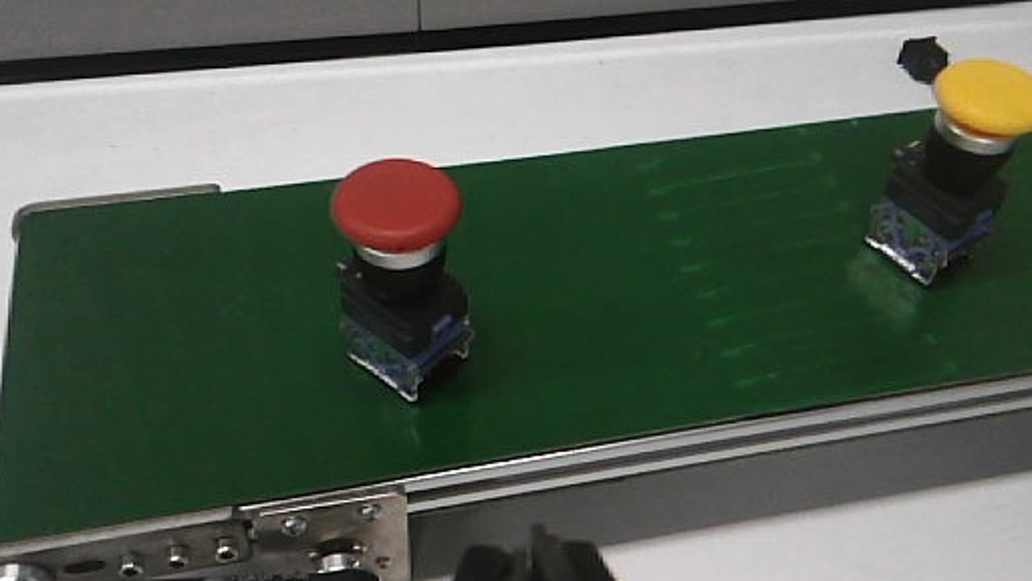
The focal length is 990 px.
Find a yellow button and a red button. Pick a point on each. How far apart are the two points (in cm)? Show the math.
Yellow button: pixel (986, 95), depth ~ 33.0 cm
Red button: pixel (398, 204), depth ~ 28.8 cm
Gap in the image plane ~ 19.4 cm
Depth gap = 33.0 - 28.8 = 4.2 cm
Distance = sqrt(gap in the image plane**2 + depth gap**2) = sqrt(19.4**2 + 4.2**2) = 19.8 cm
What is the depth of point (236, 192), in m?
0.401
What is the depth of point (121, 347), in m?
0.350
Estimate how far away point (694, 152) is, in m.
0.426
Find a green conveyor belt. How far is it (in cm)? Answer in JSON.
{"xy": [664, 285], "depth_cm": 37.8}
